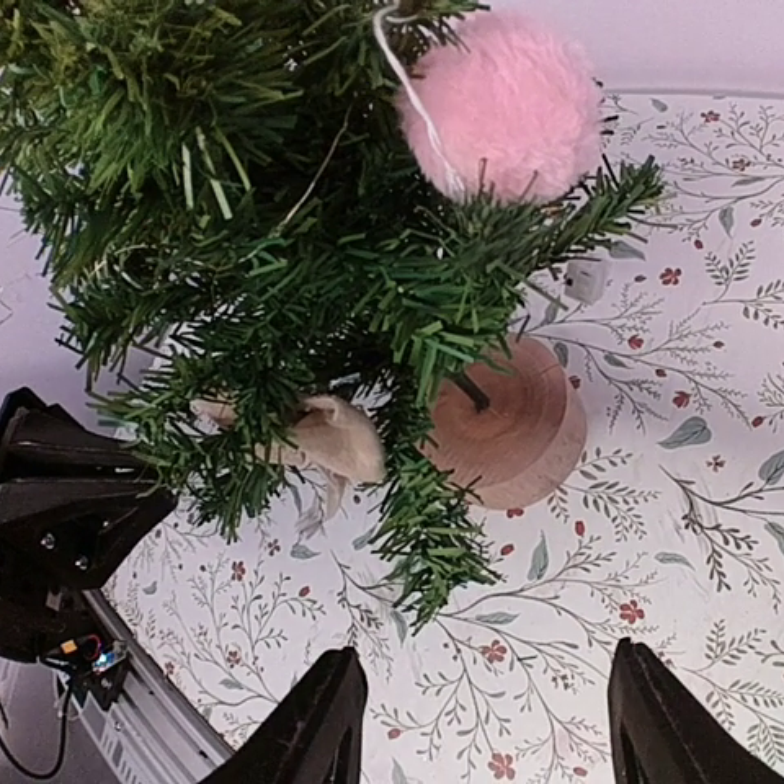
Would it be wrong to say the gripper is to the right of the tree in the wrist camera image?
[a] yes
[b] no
b
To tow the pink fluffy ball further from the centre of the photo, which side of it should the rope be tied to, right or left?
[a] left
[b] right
b
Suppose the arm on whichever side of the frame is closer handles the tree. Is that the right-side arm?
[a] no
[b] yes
a
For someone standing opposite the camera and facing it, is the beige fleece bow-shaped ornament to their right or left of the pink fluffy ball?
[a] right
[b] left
a
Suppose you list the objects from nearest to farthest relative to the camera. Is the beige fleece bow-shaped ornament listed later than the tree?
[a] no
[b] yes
b
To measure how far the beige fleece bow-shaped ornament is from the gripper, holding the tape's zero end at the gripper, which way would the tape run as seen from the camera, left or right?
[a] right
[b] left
b
